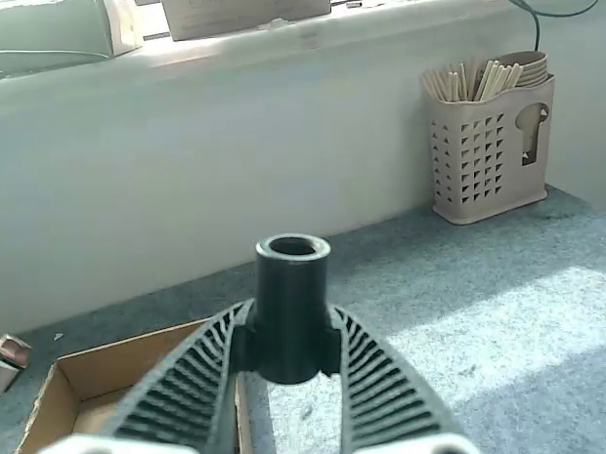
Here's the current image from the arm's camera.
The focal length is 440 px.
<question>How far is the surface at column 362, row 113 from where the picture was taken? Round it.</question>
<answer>55 centimeters.</answer>
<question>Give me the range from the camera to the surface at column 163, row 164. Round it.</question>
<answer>50 centimeters.</answer>
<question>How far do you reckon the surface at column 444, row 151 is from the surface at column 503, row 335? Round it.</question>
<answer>25 centimeters.</answer>
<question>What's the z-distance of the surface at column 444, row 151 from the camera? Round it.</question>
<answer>55 centimeters.</answer>
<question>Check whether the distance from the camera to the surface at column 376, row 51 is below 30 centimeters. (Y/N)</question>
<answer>N.</answer>
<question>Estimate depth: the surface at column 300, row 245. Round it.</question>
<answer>11 centimeters.</answer>
